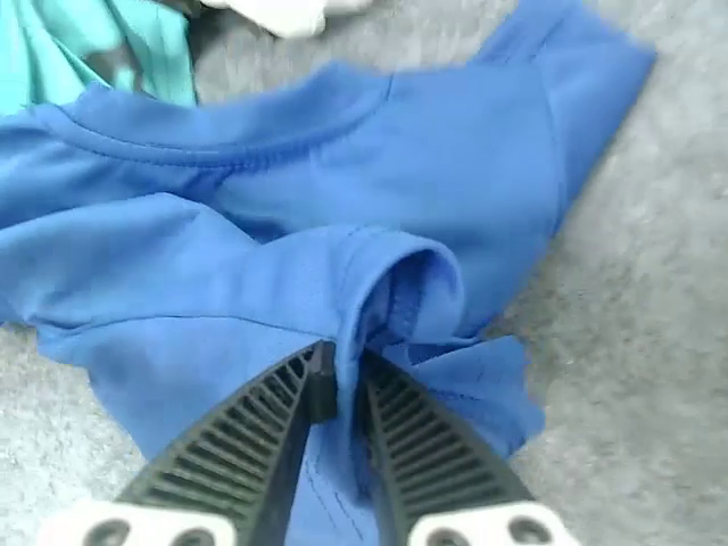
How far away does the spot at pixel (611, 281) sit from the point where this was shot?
7.4 inches
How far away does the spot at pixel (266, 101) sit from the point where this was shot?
7.6 inches
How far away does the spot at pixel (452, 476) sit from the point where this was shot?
3.5 inches
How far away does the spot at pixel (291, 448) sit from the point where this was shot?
4.0 inches
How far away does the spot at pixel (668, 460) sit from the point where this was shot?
7.1 inches
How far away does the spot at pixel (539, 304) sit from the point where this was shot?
7.6 inches
